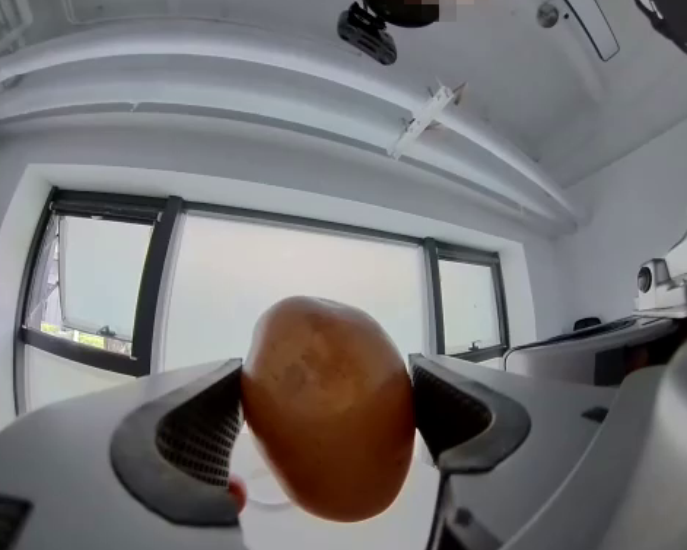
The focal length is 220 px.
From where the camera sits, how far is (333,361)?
78mm

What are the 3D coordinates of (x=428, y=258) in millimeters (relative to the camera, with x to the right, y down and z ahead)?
(591, -105, 1491)

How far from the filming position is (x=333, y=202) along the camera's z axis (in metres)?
1.027

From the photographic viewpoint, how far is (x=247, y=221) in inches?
43.62

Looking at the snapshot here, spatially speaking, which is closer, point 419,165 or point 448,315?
point 419,165

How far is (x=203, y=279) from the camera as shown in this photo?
0.994m

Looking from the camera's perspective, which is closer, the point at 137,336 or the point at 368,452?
the point at 368,452

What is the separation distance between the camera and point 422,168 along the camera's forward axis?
3.628 feet

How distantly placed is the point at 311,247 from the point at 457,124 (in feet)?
3.171

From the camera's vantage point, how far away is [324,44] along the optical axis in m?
0.518

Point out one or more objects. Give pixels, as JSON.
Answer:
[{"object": "roll", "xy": [330, 409]}]

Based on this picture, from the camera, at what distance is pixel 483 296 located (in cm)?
173.3

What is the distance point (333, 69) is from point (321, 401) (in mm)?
852

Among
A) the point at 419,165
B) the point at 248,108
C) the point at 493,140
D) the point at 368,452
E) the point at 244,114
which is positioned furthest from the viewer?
the point at 419,165

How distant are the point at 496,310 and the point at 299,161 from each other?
1979mm

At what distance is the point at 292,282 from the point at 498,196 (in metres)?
1.533

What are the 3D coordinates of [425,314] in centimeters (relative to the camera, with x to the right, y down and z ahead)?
(55.9, 27.6, 147.8)

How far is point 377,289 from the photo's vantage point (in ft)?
4.535
